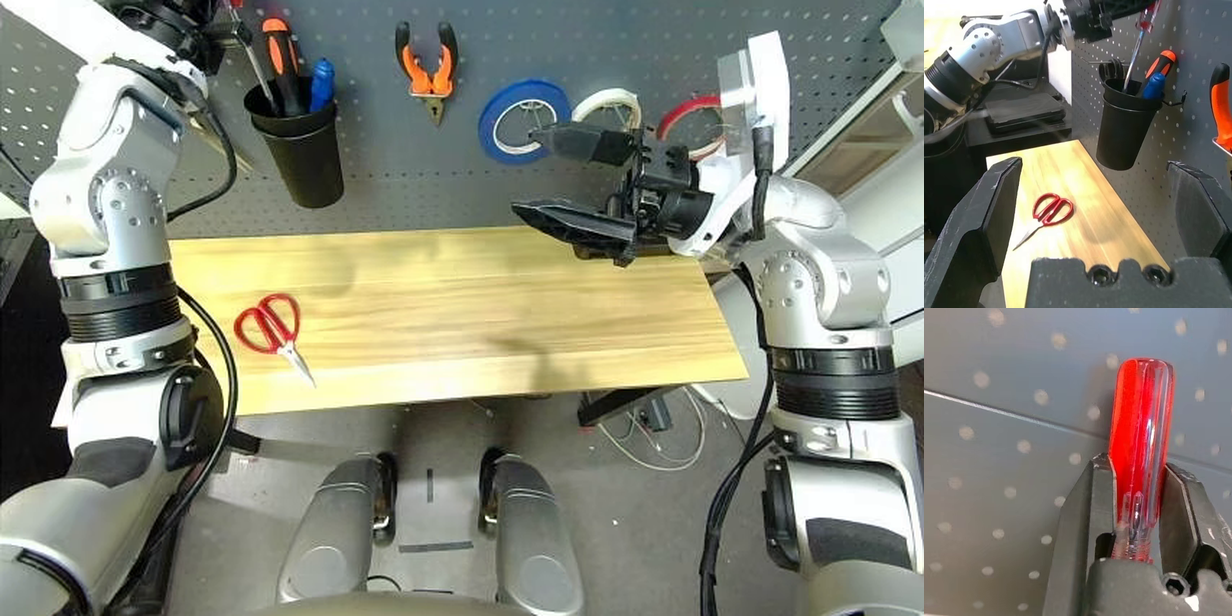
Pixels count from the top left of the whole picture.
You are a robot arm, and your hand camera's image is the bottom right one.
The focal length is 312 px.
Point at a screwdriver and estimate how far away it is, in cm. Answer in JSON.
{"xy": [1140, 436], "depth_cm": 11.2}
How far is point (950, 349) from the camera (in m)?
0.113
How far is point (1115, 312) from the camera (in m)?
0.124
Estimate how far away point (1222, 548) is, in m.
0.079
